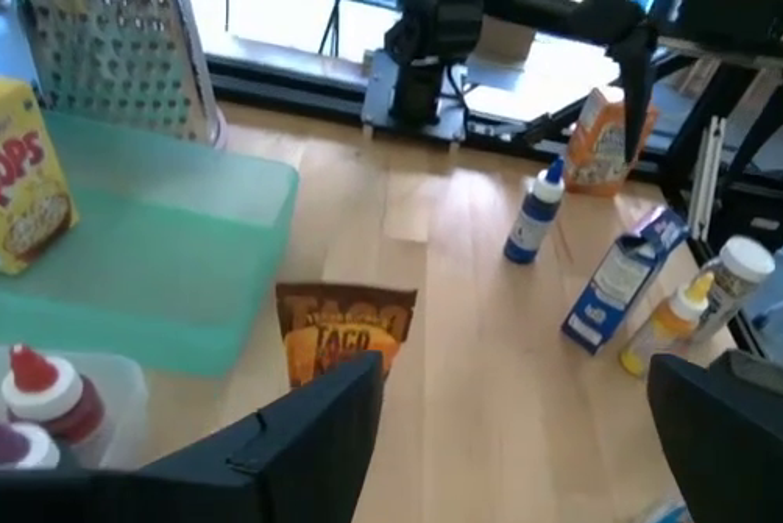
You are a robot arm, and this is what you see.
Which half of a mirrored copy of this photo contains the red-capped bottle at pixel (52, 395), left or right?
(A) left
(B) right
B
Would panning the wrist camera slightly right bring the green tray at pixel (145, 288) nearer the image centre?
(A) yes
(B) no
B
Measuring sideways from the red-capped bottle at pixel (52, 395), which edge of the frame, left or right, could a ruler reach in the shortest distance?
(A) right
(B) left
B
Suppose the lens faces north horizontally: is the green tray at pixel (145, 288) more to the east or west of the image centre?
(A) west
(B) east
A
